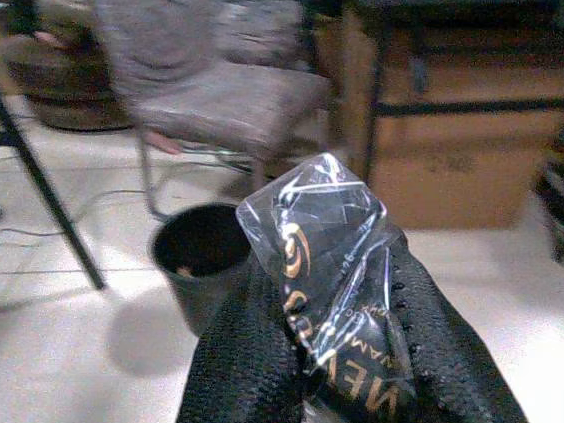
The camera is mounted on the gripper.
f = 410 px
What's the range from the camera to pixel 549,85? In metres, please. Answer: around 0.891 m
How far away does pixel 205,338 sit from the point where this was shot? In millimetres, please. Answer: around 63 mm
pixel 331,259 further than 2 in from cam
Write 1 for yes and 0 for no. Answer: 1
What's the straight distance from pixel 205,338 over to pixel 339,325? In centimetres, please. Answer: around 2.1 cm
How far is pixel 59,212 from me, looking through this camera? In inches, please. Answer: around 36.7 in
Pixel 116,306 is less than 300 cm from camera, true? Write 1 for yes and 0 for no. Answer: 1
